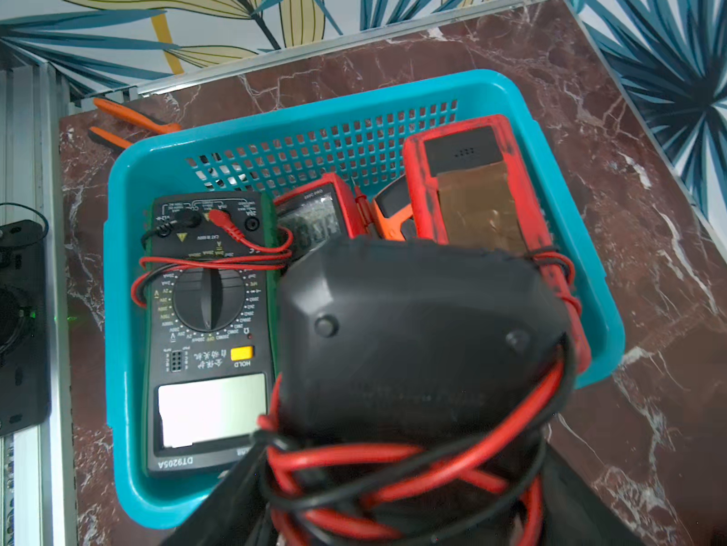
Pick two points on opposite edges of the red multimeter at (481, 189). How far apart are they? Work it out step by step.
True size ~ 8.5 cm
Edges: (412, 205), (530, 178)
Size in the image = sqrt((530 - 412)**2 + (205 - 178)**2) = 121 px
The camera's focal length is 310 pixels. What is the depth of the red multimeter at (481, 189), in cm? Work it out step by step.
Depth = focal length * true size / size in the image = 310 * 8.5 / 121 = 21.8 cm
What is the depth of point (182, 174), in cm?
27.3
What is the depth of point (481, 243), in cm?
20.7
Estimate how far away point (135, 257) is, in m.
0.231
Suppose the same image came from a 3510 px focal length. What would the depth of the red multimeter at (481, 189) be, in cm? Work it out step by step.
Depth = focal length * true size / size in the image = 3510 * 8.5 / 121 = 246.6 cm
